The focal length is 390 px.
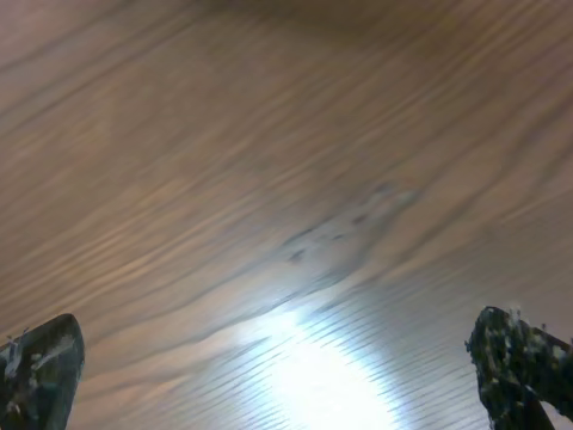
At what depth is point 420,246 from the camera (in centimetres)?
24.0

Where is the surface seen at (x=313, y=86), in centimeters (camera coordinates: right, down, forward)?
(1.5, -7.5, 22.6)

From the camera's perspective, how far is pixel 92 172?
0.240 metres

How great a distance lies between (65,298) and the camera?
0.256 m

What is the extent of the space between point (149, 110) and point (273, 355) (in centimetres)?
17.6

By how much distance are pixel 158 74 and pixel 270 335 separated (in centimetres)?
17.8

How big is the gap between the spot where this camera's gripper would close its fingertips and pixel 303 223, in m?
0.150

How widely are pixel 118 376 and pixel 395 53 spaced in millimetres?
276

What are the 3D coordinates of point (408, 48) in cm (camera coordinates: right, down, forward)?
(6.9, -9.4, 22.1)

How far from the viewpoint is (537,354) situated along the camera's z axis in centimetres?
7.7

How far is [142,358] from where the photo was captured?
0.262 m

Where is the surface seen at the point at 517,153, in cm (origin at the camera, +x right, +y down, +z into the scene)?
(13.3, -3.6, 22.9)

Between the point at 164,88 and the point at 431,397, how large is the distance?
25.9 centimetres

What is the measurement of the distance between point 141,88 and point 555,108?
0.240 m

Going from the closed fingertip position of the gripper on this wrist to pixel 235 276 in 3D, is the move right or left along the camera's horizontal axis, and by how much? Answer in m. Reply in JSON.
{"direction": "left", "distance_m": 0.028}

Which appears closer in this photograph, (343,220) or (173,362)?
(343,220)

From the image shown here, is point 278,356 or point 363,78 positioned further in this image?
point 278,356

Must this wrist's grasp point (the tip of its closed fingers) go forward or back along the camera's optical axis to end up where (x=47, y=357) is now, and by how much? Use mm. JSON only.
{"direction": "back", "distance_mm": 18}

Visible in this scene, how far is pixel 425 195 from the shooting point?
0.235 metres

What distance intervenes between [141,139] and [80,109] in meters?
0.042

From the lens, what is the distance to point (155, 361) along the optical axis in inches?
10.30

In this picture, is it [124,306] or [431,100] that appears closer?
[431,100]

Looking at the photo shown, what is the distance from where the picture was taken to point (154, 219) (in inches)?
9.61

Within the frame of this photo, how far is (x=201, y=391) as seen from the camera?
264mm

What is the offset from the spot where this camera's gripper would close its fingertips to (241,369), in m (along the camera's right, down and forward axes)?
(-0.026, 0.070, 0.165)
